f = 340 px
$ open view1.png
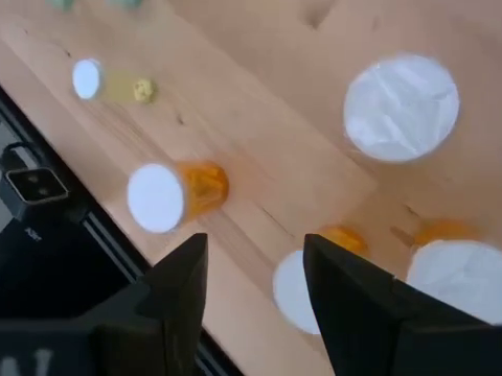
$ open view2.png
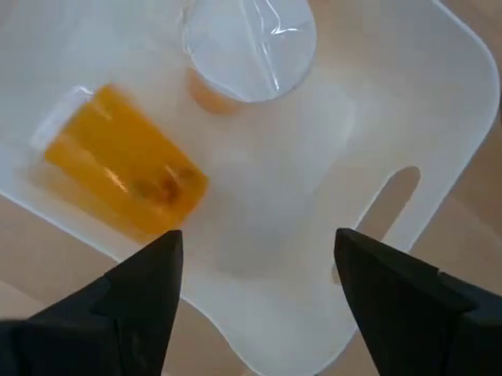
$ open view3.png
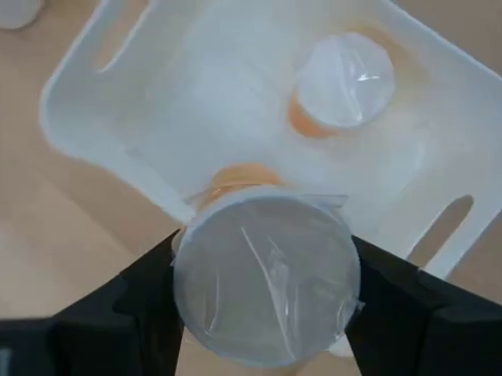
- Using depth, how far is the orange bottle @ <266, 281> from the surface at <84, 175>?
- 19.5 cm
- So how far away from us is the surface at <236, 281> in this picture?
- 8.1 cm
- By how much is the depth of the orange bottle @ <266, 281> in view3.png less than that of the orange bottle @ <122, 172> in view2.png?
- 8.8 cm
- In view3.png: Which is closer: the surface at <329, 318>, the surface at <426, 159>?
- the surface at <329, 318>
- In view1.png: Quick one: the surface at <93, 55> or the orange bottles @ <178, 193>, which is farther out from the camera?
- the surface at <93, 55>
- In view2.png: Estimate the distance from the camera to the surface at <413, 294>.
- 6.8 cm
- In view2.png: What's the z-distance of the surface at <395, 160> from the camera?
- 21.1 cm
